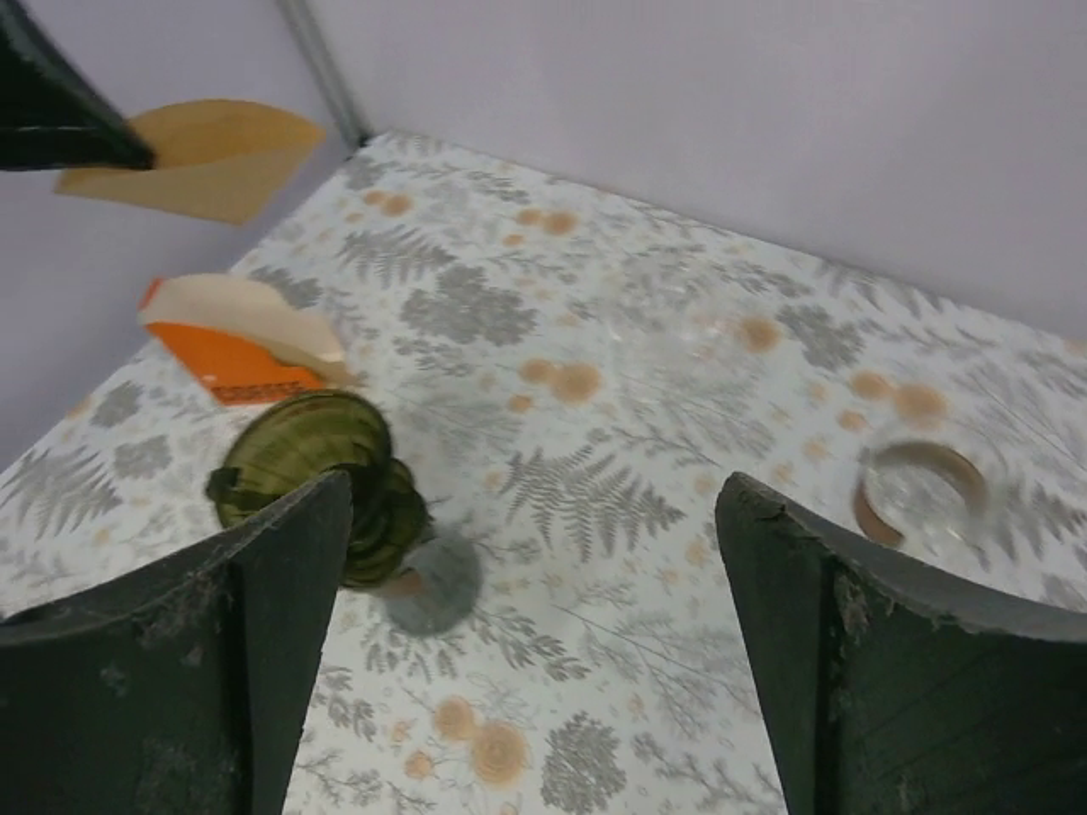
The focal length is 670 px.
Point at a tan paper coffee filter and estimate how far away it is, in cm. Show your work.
Position in the image: (228, 153)
Opposite edges: (180, 213), (200, 100)
Size in the image = sqrt((200 - 180)^2 + (213 - 100)^2) = 115 px
Actual size ≈ 6.4 cm
Depth = focal length * actual size / size in the image = 670 * 6.4 / 115 = 37.3 cm
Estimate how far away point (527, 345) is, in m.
0.656
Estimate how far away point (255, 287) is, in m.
0.634
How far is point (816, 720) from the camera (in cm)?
9.8
